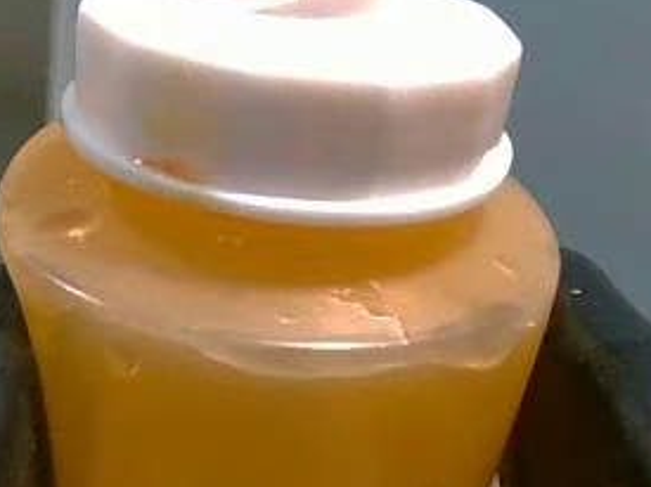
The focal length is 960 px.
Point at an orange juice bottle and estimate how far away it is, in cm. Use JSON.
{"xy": [282, 263], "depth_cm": 6.6}
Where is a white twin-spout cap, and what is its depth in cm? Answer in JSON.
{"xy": [278, 79], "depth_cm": 6.1}
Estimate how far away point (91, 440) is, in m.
0.073
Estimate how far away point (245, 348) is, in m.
0.064
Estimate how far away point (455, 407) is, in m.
0.070
